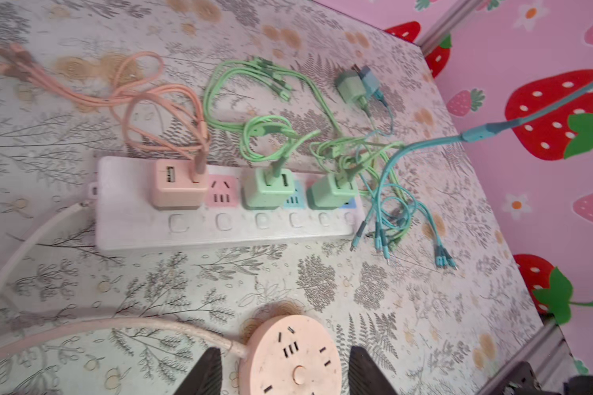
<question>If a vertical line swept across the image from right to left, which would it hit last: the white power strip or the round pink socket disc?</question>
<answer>the white power strip</answer>
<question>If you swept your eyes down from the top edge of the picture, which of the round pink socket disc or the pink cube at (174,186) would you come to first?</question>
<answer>the pink cube</answer>
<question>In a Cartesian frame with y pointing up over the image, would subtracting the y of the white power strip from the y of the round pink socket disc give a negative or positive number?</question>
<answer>negative</answer>
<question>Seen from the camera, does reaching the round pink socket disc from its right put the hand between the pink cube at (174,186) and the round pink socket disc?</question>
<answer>no</answer>
